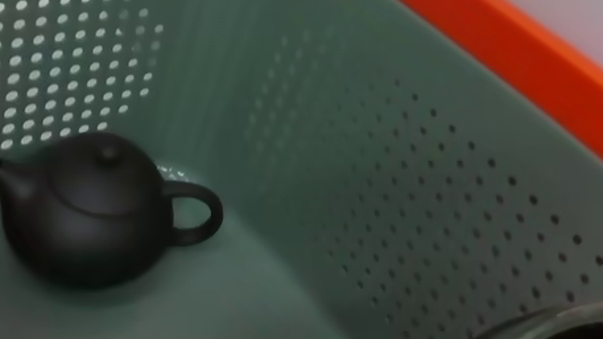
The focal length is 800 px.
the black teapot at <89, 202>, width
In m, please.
0.09 meters.
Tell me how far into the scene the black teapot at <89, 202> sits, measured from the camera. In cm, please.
36 centimeters.
